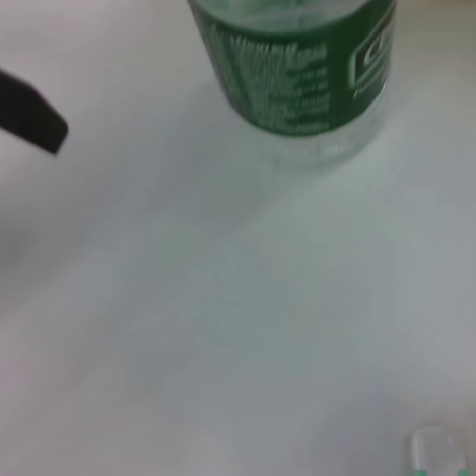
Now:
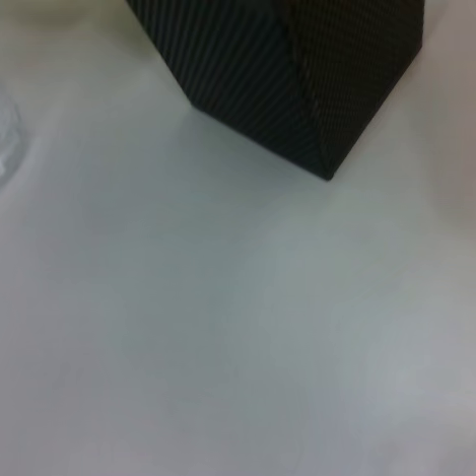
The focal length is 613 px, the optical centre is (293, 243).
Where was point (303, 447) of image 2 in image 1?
out of view
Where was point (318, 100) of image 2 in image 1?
out of view
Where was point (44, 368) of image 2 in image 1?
[346, 395]
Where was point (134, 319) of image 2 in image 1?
[465, 381]
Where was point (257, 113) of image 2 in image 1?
out of view
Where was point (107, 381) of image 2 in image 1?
[418, 440]
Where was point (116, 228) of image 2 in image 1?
[462, 265]
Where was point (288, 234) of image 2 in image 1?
out of view
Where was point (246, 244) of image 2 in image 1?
out of view
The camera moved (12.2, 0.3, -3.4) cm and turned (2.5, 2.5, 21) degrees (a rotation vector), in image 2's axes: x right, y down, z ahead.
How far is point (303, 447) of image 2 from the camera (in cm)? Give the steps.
Same point in image 1: out of view, so can't triangulate
Depth: about 21.0 cm
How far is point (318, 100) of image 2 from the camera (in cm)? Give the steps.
Same point in image 1: out of view, so can't triangulate
Depth: about 18.8 cm
